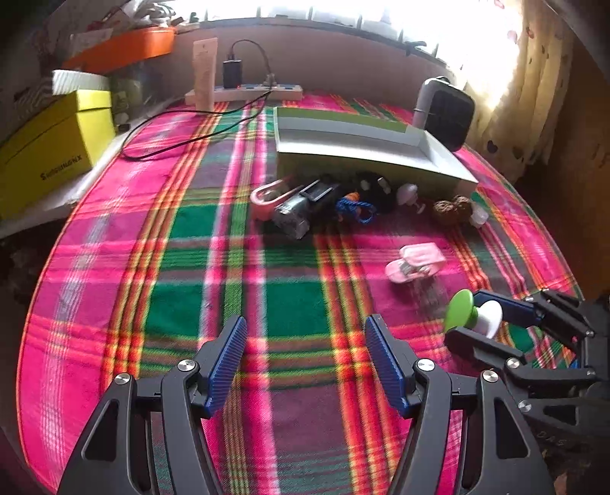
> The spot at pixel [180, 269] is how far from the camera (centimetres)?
about 14.3cm
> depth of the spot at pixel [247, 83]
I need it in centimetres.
about 48.8cm
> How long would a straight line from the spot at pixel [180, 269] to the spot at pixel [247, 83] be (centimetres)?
about 59.5cm
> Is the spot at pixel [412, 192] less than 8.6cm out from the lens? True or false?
false
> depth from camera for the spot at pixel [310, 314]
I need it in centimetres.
about 13.7cm
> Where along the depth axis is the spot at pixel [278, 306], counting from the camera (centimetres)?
about 13.7cm
